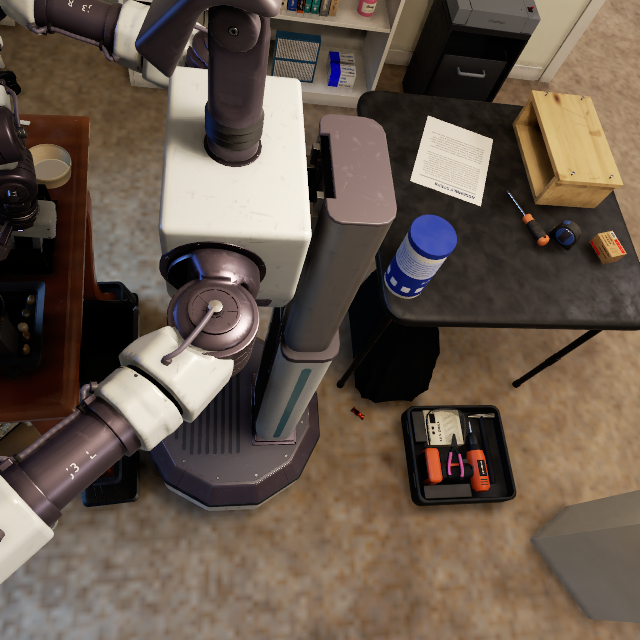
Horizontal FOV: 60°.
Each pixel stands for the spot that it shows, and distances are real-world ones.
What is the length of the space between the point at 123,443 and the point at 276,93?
470 millimetres

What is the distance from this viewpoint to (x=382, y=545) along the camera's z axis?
1804mm

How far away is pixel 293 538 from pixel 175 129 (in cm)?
144.7

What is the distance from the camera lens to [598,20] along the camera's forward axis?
132.94 inches

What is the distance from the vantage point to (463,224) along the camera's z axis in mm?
1532

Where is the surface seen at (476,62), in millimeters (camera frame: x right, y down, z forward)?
(686, -1129, 2407)

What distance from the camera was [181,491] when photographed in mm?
1597

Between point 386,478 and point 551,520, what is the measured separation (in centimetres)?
60.6

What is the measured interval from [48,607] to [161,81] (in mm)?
1493

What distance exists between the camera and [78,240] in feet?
3.563

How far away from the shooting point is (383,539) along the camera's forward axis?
181.3 cm

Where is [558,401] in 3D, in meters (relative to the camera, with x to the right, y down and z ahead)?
(0.939, 0.321, 2.163)

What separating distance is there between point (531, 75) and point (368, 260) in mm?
2745

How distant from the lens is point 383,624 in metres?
1.704

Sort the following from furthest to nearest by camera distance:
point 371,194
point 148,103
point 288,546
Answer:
point 148,103 > point 288,546 > point 371,194

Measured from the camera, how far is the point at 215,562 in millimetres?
1691

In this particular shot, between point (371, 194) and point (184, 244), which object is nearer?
point (184, 244)

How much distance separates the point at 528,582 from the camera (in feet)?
6.038

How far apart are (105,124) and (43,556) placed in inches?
66.58

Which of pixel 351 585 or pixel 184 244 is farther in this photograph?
pixel 351 585

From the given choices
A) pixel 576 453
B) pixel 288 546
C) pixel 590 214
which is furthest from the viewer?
pixel 576 453

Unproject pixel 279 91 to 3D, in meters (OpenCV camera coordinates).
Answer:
(-0.053, -0.298, 0.715)

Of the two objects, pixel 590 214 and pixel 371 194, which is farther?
pixel 590 214
